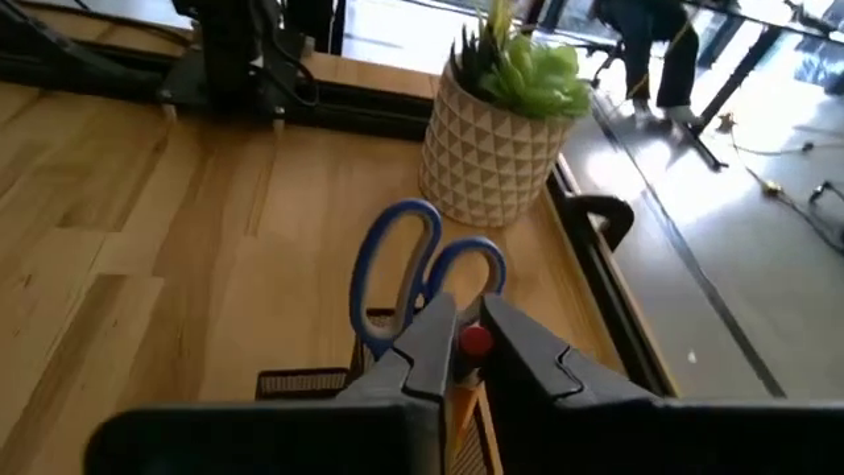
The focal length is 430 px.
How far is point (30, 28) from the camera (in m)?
0.38
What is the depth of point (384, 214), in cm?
19.1
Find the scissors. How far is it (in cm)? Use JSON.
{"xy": [376, 335], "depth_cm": 19.4}
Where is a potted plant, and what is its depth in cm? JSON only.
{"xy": [511, 100], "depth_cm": 33.9}
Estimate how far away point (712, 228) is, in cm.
208.4
